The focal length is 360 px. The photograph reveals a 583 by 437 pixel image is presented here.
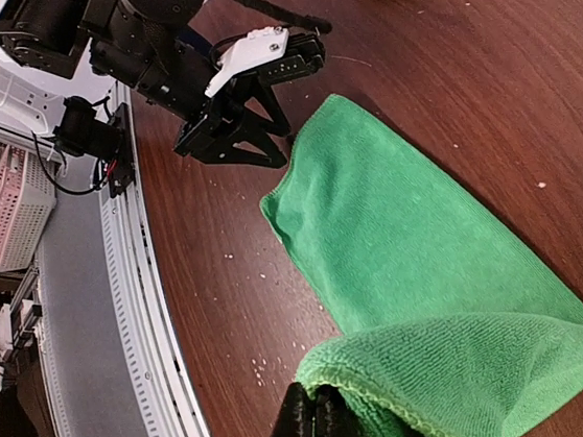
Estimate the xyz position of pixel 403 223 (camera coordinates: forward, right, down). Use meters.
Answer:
(0.273, 0.089, 0.004)

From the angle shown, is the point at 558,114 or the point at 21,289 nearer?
the point at 558,114

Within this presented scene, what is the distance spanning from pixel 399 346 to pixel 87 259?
644 millimetres

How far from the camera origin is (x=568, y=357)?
0.15m

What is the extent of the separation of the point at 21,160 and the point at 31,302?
366mm

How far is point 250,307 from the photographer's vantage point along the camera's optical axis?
0.35 metres

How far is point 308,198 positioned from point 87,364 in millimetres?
515

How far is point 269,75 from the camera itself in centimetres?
25.7

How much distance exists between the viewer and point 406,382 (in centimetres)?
7.6

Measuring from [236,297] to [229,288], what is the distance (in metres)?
0.01

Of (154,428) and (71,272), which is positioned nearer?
(154,428)

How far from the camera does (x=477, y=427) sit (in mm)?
81

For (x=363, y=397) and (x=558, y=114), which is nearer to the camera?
(x=363, y=397)

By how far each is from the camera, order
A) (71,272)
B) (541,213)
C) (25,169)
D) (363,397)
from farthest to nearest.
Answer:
1. (25,169)
2. (71,272)
3. (541,213)
4. (363,397)

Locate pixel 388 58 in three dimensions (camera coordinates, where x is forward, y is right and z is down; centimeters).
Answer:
(32.2, 9.6, -16.0)

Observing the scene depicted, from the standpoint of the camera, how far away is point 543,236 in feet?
0.71

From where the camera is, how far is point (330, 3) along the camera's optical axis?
38.1 centimetres

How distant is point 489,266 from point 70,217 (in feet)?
2.52

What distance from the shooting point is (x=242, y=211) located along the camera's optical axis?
38.6 centimetres

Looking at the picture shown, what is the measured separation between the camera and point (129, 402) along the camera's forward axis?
438 millimetres

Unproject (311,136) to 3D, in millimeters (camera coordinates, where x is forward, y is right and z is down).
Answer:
(341, 20, -81)

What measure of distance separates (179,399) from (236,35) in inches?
19.77

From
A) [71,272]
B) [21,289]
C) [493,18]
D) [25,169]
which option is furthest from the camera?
[21,289]
